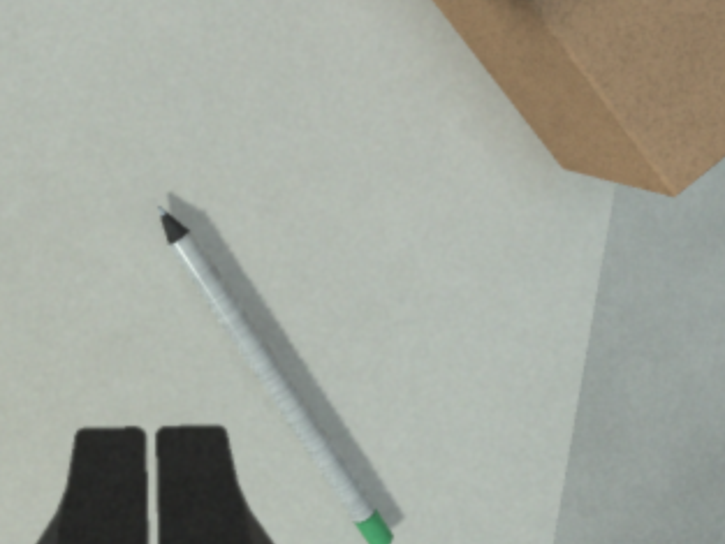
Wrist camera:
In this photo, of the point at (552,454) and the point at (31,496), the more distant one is the point at (552,454).
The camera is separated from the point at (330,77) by 22.1 centimeters.
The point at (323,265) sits 23.2 centimeters from the camera.
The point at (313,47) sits 21.8 centimeters from the camera.
